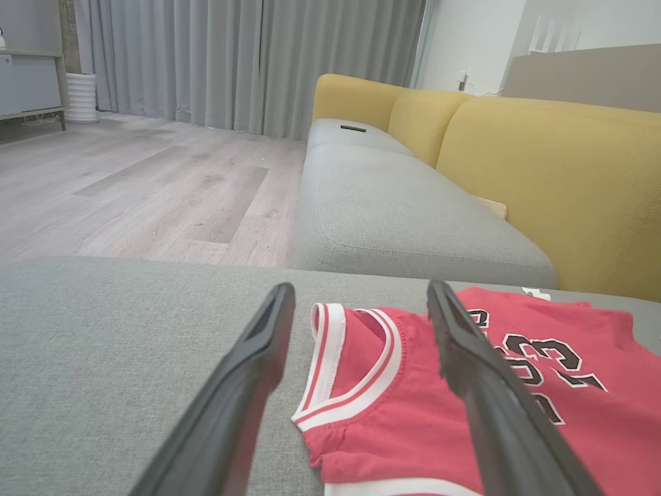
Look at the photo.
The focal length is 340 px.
The z-distance from the camera to the point at 197,160 is 229.8 centimeters.
The z-distance from the camera to the point at 363,409 is 23.5 centimeters.
The z-distance from the camera to the point at 331,351 is 26.5 centimeters.
The z-distance from the camera to the point at 401,72 is 342.5 centimeters.
The z-distance from the camera to the point at 303,389 is 25.9 centimeters.
The z-distance from the camera to the point at 540,116 is 93.3 centimeters.
The scene depth at the point at 146,212 is 145.0 centimeters.
